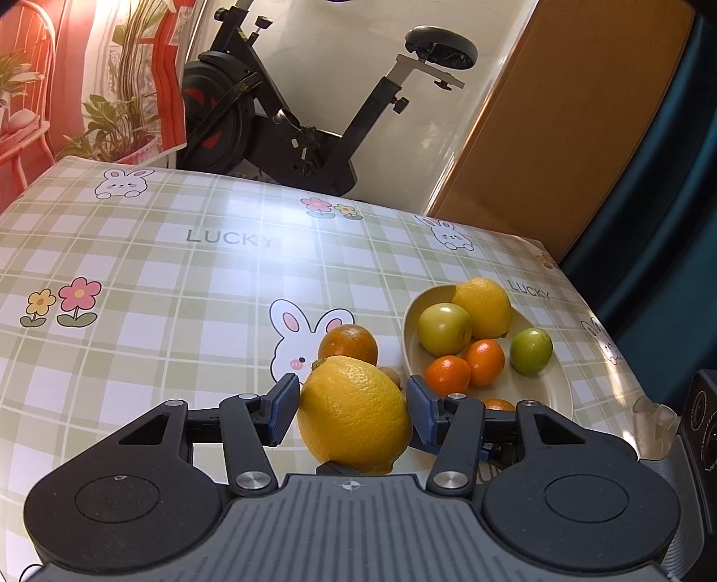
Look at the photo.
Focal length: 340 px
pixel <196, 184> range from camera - 36.4 centimeters.
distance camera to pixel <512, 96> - 47.3 centimeters.
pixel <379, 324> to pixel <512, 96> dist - 50.8 centimeters.
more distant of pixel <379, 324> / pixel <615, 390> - Pixel <615, 390>.
